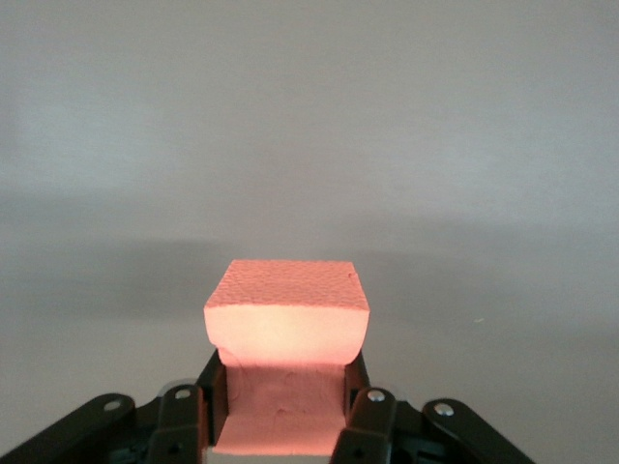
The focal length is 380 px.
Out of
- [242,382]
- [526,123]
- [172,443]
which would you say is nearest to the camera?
[172,443]

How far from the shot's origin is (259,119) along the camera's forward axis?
1.122ft

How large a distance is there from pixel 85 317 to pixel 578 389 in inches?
20.43

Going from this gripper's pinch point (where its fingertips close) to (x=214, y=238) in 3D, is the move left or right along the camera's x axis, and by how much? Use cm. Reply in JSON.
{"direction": "left", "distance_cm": 8.2}

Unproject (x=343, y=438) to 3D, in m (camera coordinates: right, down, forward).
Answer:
(0.007, 0.048, 0.089)

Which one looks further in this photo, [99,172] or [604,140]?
[604,140]

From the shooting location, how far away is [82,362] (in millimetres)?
357

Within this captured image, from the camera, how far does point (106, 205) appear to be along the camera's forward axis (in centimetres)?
34.0

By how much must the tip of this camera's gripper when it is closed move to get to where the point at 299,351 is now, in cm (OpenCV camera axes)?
(0.6, -2.1, -3.0)

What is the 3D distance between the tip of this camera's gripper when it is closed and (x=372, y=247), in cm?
22.0

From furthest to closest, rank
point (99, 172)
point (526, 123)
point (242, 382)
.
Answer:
1. point (526, 123)
2. point (99, 172)
3. point (242, 382)

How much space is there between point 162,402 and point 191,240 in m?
0.254

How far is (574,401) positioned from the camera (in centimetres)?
41.0

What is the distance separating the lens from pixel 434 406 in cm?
11.0

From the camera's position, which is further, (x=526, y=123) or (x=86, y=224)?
(x=526, y=123)

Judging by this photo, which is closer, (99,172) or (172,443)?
(172,443)

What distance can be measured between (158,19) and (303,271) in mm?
286

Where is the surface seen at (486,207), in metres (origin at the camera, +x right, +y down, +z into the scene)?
(0.172, -0.029, 0.371)

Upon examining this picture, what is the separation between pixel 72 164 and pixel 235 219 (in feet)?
0.501

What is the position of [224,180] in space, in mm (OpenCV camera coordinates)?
(-81, -52, 347)

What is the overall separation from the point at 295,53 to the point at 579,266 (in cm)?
35.9

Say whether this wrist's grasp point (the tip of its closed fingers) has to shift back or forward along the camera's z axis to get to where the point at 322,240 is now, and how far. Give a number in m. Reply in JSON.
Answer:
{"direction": "forward", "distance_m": 0.197}

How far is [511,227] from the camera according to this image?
0.377m

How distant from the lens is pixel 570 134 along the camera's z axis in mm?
369

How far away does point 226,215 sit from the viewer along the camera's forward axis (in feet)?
1.151

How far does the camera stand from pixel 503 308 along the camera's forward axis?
38.8cm

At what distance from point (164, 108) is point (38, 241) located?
16.8 centimetres
